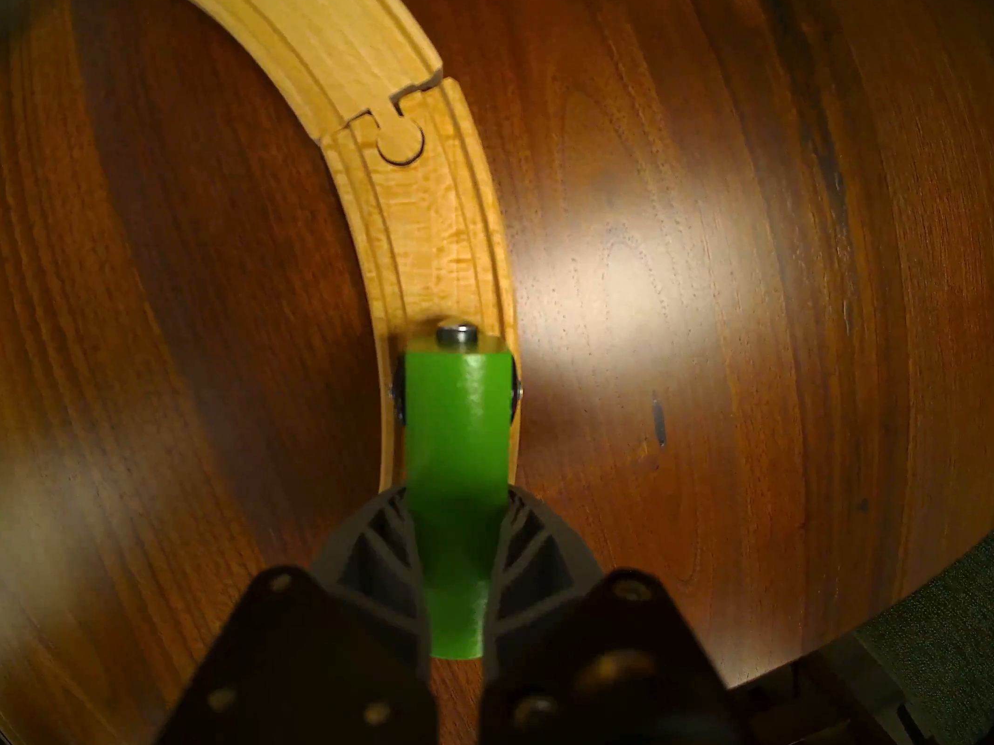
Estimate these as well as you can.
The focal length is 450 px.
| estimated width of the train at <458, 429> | 2.3cm. |
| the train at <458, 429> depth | 9.6cm. |
